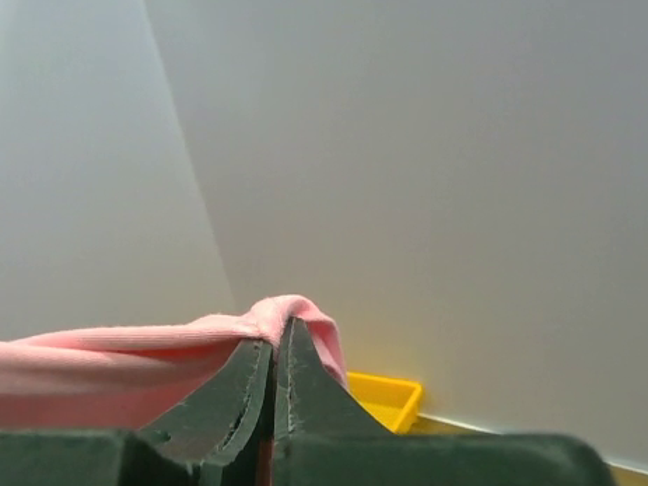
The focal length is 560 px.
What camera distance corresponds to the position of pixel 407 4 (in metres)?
0.760

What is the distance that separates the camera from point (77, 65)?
3.074 feet

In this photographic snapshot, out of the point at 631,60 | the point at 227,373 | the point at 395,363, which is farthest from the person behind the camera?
the point at 395,363

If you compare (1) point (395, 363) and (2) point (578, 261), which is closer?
(2) point (578, 261)

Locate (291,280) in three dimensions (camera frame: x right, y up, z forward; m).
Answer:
(-0.065, -0.076, 1.109)

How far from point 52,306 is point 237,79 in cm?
50.6

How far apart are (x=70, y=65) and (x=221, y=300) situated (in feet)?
1.851

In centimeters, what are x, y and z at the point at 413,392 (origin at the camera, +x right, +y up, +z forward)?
(16.3, -27.3, 100.9)

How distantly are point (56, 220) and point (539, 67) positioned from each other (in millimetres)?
771

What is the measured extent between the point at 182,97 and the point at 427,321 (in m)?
0.630

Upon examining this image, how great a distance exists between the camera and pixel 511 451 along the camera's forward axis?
3.3cm

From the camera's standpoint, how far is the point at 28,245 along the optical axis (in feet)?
2.872

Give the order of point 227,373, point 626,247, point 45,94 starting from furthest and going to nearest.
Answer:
point 45,94, point 626,247, point 227,373

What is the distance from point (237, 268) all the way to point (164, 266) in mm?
163

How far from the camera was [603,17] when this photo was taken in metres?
0.641

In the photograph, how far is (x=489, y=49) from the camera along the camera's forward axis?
2.375 feet

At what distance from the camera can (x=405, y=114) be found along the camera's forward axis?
825 mm

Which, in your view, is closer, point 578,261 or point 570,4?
point 570,4

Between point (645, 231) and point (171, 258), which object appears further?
point (171, 258)

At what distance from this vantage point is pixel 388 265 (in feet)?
3.133

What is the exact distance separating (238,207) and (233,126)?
0.167 meters

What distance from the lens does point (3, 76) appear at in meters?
0.839

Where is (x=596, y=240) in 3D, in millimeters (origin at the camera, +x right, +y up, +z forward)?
(359, 3, 741)
